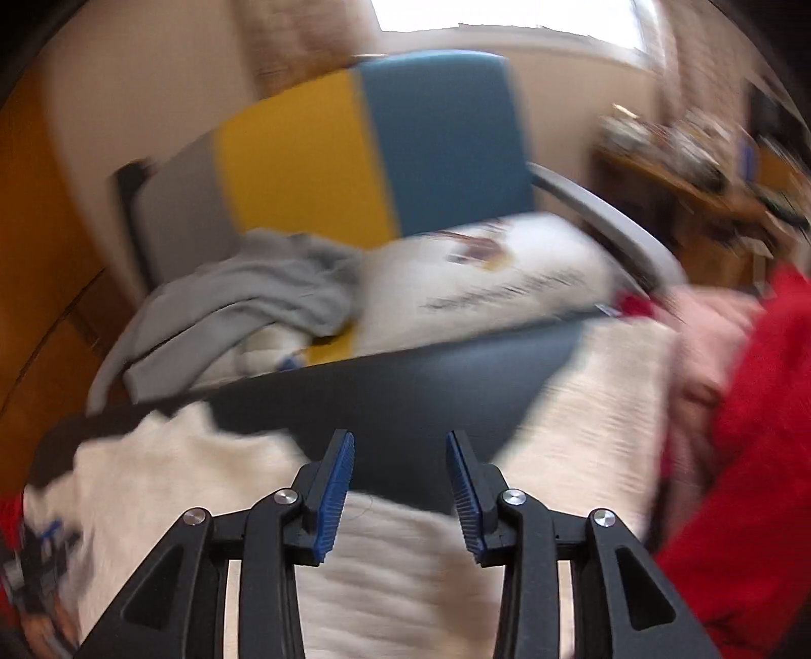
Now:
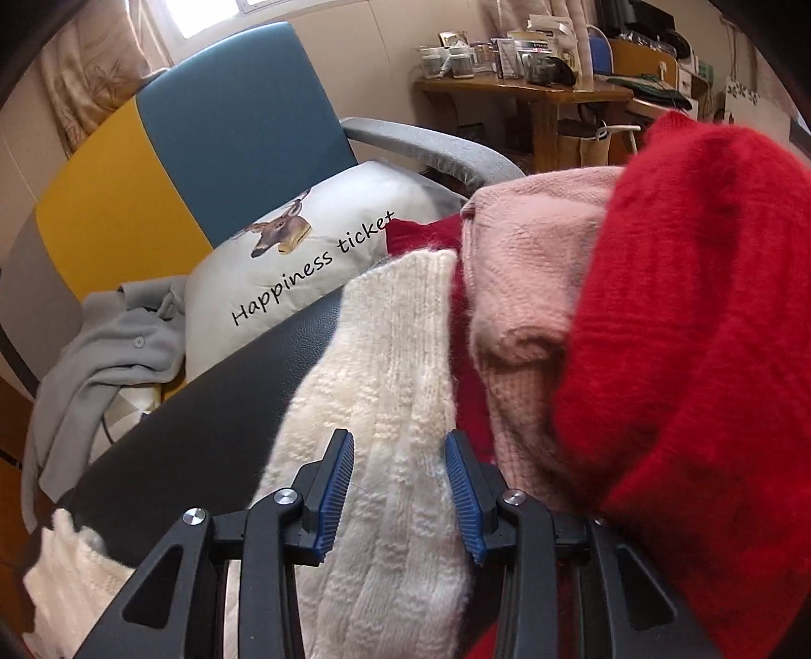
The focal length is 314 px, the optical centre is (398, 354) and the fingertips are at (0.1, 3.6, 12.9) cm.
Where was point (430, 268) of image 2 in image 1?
[656, 334]
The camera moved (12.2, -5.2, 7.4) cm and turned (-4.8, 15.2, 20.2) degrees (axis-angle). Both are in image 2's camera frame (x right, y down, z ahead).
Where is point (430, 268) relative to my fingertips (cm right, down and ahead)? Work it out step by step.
Same point in image 1: (656, 334)
Lens distortion: too large to triangulate
Depth by eye ≈ 15.0 cm
Right of the camera = (x − centre x) × depth ÷ focal length = (430 − 398) × 15.0 ÷ 314 = 1.5 cm
Down from the camera = (y − centre y) × depth ÷ focal length = (268 − 354) × 15.0 ÷ 314 = -4.1 cm
Offset = (right, down, depth) − fingertips = (1.5, -4.1, 15.0) − (0.1, 3.6, 12.9) = (1.4, -7.7, 2.1) cm
Between the fingers? no
